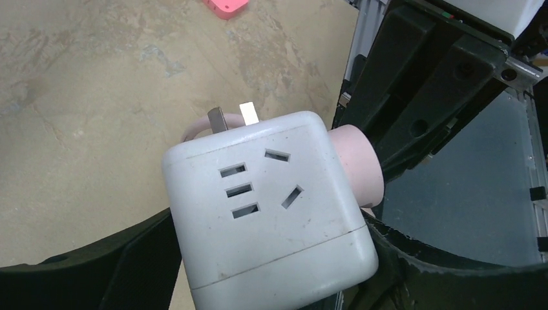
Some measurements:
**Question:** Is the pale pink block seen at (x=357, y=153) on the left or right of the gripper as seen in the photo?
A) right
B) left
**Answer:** A)

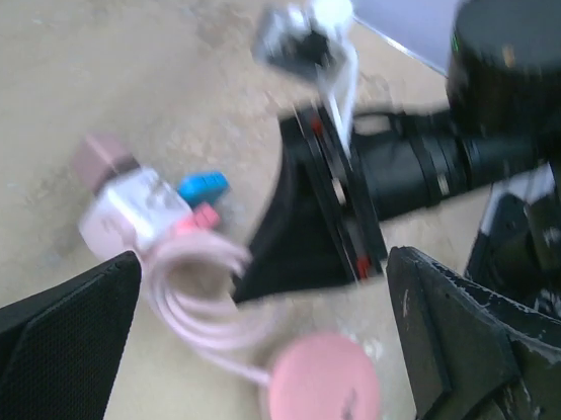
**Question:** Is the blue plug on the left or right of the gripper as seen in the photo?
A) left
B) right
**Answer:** A)

